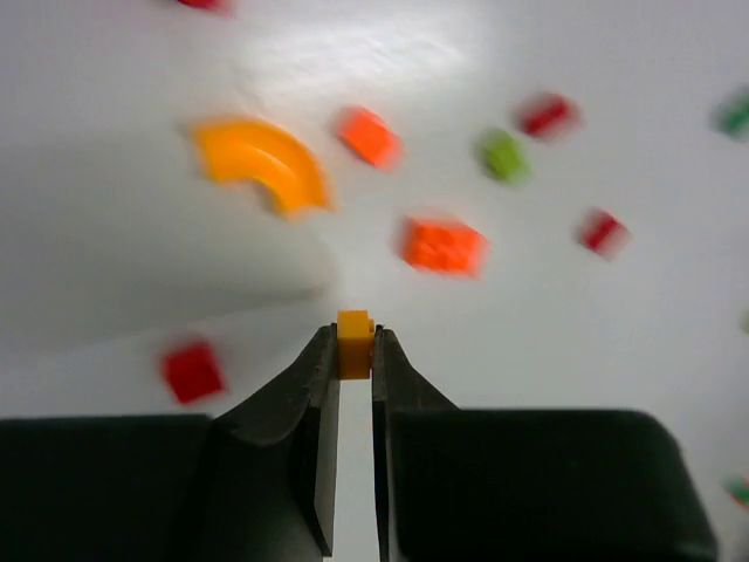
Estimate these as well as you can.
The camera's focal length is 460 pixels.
(1) If this photo were flipped left to right, would the small orange plastic brick near 355,324 appear to the right or left of the bright green brick near 503,157?
Solution: Right
(2) If the picture were mirrored top-to-bottom, would the bright green brick near 503,157 then sit nearer the top edge than the small orange plastic brick near 355,324?
Solution: No
(3) As the camera sees it, on which side, right or left, is the bright green brick near 503,157 free to be touched without a sideways swipe also catching the yellow-orange curved lego near 242,149?
Solution: Right
(4) If a tool sweeps the small orange plastic brick near 355,324 rightward in the camera image, does the small orange plastic brick near 355,324 get closer to the yellow-orange curved lego near 242,149?
Solution: No
(5) If the image were displayed upside down on a monitor, which of the bright green brick near 503,157 or the small orange plastic brick near 355,324 would a viewer see further up the screen?
Solution: The small orange plastic brick
